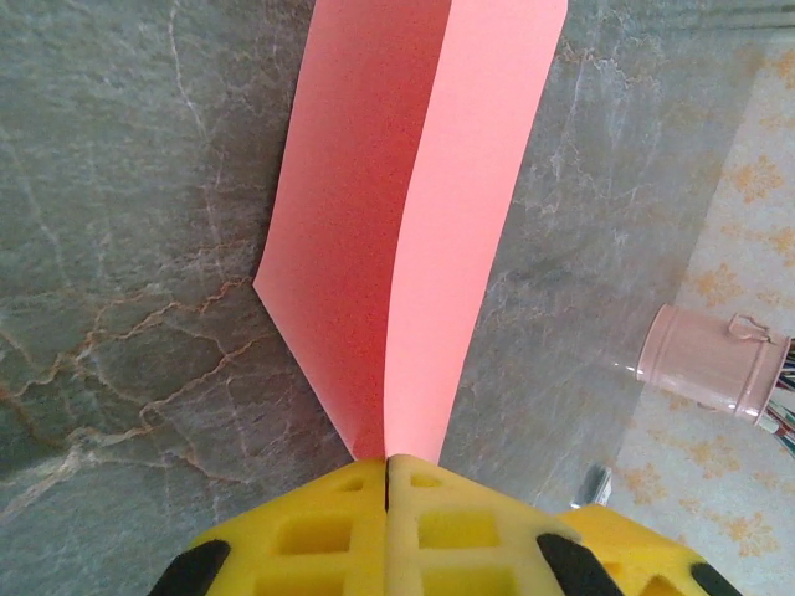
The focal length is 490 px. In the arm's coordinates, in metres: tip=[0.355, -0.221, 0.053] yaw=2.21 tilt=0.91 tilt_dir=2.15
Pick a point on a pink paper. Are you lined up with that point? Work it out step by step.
Pink paper: pixel (417, 93)
Going straight down, the gripper lands at: (266, 398)
Offset right in the image ≈ 0.015 m
Offset up in the image ≈ 0.067 m
Image right, in the arm's axes = (cos(yaw), sin(yaw)) = (cos(2.21), sin(2.21)) = (-0.597, 0.803)
Image up, in the arm's axes = (-sin(yaw), cos(yaw)) = (-0.803, -0.597)
Move = offset right × image right + offset up × image up = 0.015 × (-0.597, 0.803) + 0.067 × (-0.803, -0.597) = (-0.063, -0.028) m
New position = tip + move = (0.355, -0.221) + (-0.063, -0.028) = (0.292, -0.249) m
Length of the move = √((-0.063)² + (-0.028)²) = 0.069 m
Lined up (within 0.02 m)? 0.069 ≥ 0.02, so no
